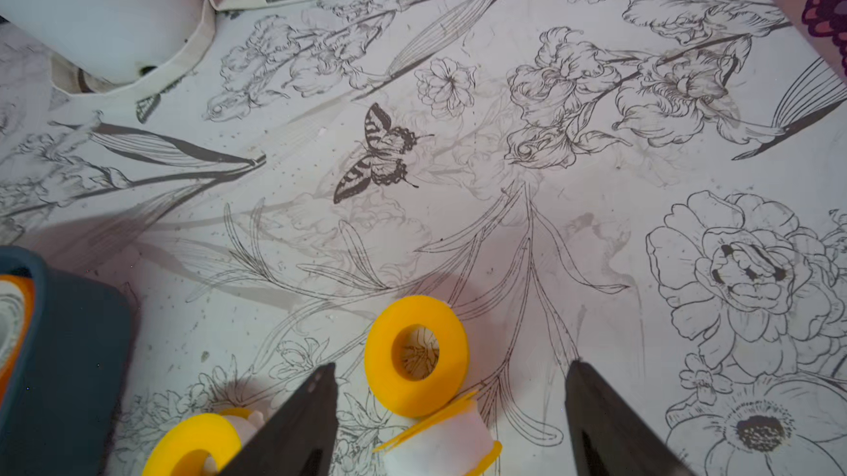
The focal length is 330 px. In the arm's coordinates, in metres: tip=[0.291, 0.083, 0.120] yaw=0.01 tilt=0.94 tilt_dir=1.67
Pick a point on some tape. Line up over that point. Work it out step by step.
Tape: at (412, 397)
Going straight down, the gripper lands at: (475, 380)
Gap right in the image ≈ -0.032 m
Gap up in the image ≈ -0.008 m
Image right, in the arm's axes = (cos(yaw), sin(yaw)) = (cos(0.01), sin(0.01)) = (1.000, 0.010)
Image up, in the arm's axes = (-sin(yaw), cos(yaw)) = (-0.010, 1.000)
Move = gap right × image right + gap up × image up = -0.032 × (1.000, 0.010) + (-0.008) × (-0.010, 1.000) = (-0.032, -0.008) m
Goal = tip + move = (0.291, 0.083) + (-0.032, -0.008) = (0.259, 0.075) m
Distance to move = √((-0.032)² + (-0.008)²) = 0.033 m
Lined up already (within 0.02 m)? 0.033 ≥ 0.02, so no
